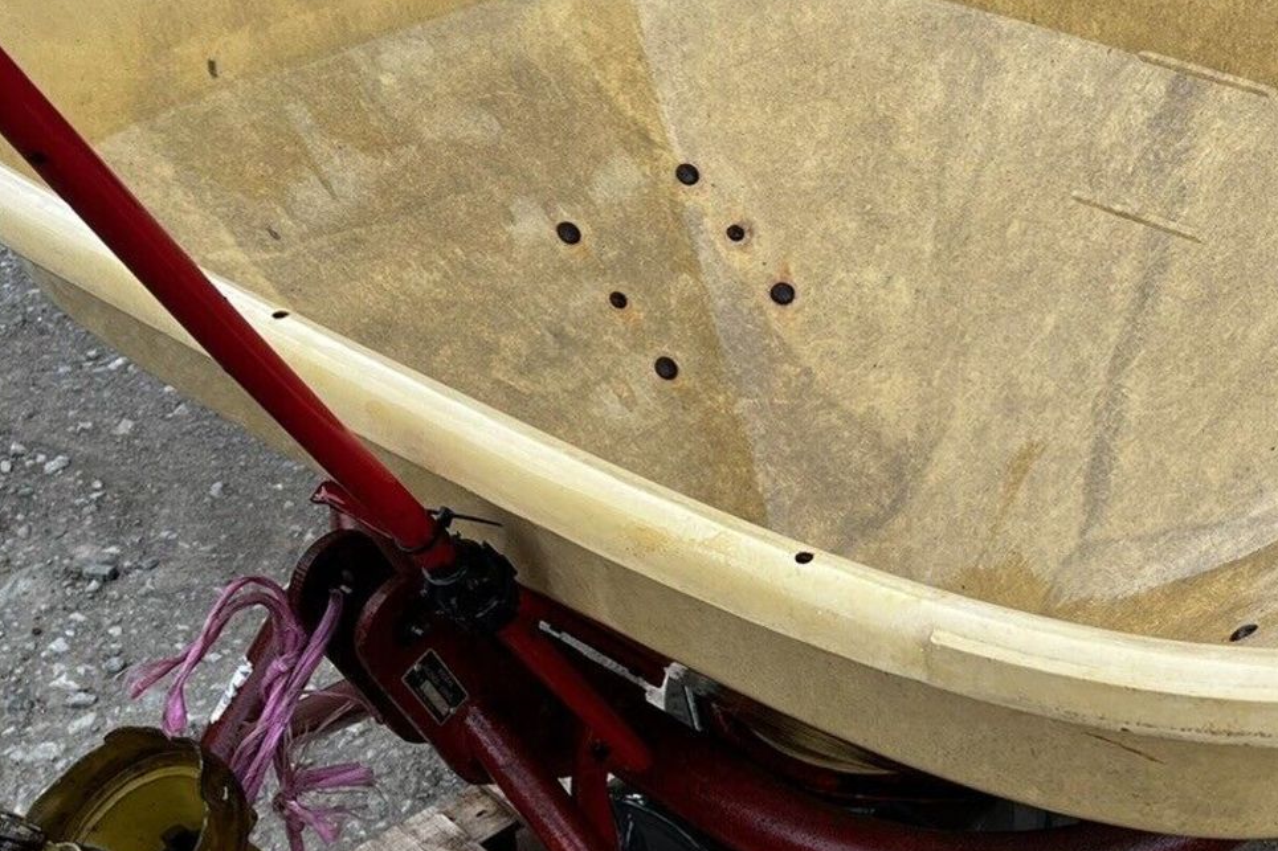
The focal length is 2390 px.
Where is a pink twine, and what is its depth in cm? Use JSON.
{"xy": [270, 710], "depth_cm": 155.6}
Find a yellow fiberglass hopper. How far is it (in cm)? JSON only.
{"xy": [1005, 268], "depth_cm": 195.7}
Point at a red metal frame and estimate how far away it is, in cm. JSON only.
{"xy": [588, 740], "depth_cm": 163.4}
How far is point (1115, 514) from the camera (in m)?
1.858
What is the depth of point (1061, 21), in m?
1.935
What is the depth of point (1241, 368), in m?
1.825
